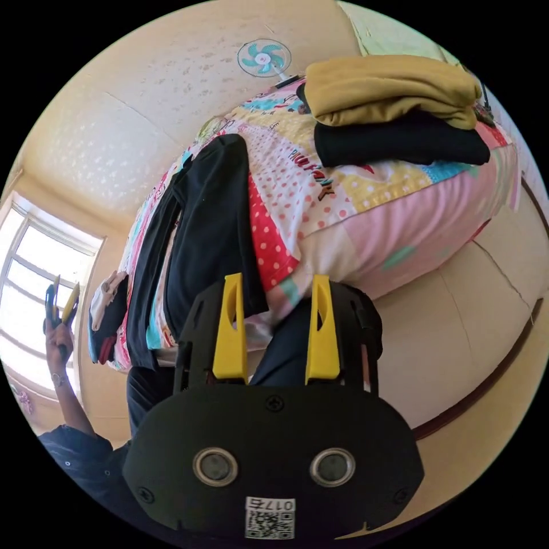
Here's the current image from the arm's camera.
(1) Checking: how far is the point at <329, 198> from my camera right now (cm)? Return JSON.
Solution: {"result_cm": 19.4}
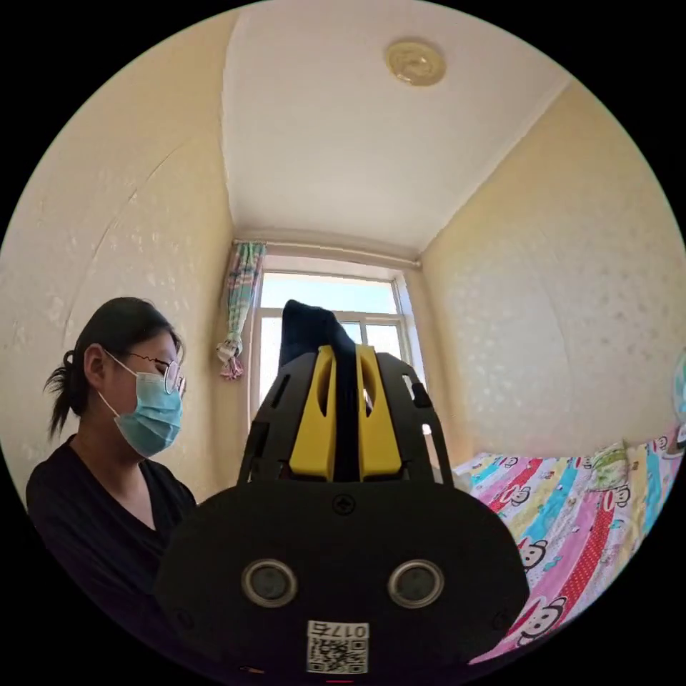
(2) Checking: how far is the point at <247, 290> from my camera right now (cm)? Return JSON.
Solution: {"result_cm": 177.9}
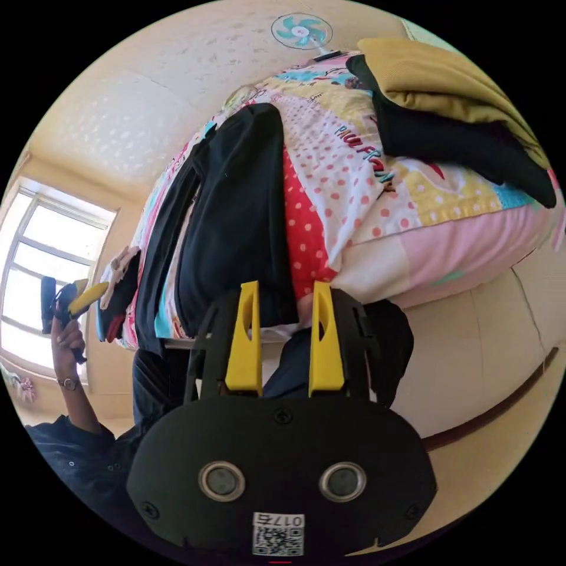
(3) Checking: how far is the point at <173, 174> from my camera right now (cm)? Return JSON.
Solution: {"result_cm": 79.5}
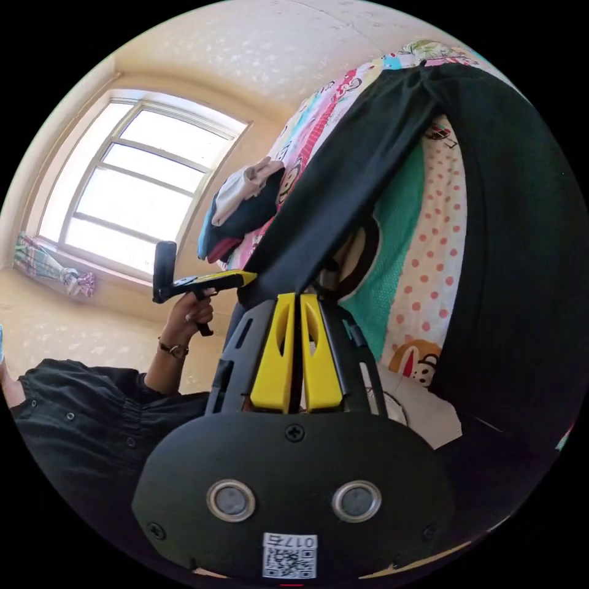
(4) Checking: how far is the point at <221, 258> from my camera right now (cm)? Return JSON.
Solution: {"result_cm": 79.1}
